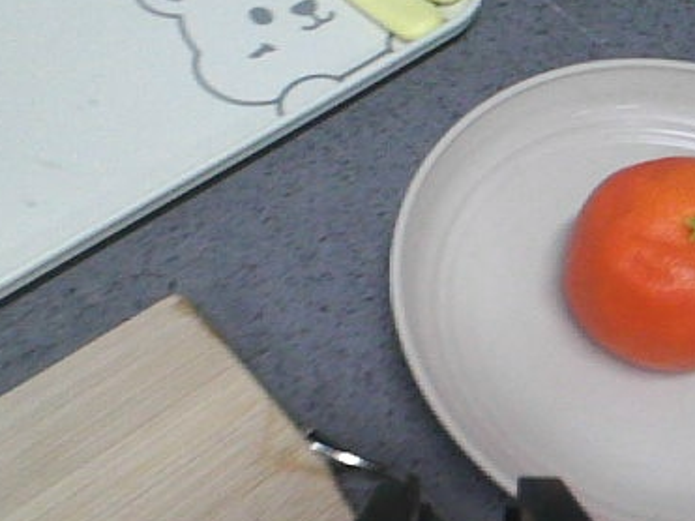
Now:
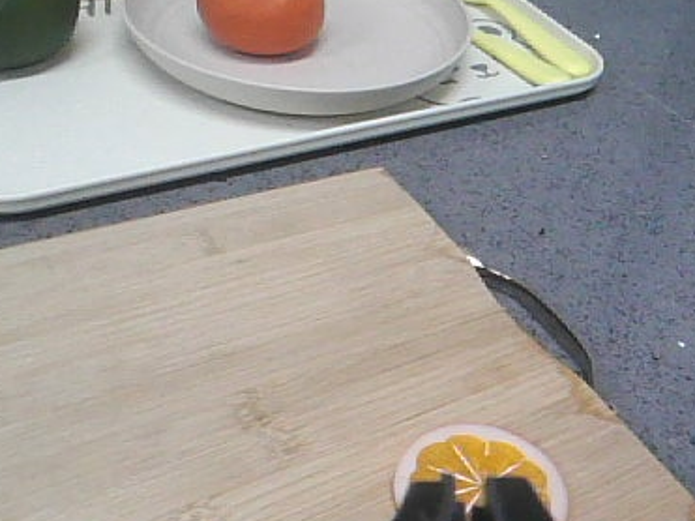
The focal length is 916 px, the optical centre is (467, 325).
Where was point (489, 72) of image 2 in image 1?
[320, 15]
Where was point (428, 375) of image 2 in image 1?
out of view
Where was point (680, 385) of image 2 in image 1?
out of view
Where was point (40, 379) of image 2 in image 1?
out of view
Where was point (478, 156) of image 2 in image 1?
[322, 198]
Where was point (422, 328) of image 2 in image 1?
out of view
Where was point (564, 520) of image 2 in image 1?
out of view
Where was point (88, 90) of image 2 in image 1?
out of view
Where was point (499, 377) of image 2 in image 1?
out of view
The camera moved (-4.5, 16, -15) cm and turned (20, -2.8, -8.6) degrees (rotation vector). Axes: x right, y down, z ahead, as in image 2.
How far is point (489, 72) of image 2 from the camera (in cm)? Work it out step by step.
Match in image 1: (320, 15)
Lens distortion: small
With the camera's turn undone = (320, 15) rotated by (-20, 2.8, 8.6) degrees = (394, 332)
Disparity in y = 332 − 72 = 260 px
Pixels from centre = 332 − 325 = 7 px
Depth = (focal length × move down − pixels from centre × move ahead) ÷ disparity = (916 × 16 − 7 × (-15)) ÷ 260 = (14656 − (-105)) ÷ 260 = 14761 ÷ 260 = 56.8 cm
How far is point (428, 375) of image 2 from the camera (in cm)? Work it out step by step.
Match in image 1: out of view, so can't triangulate
Estimated depth ≈ 34.8 cm
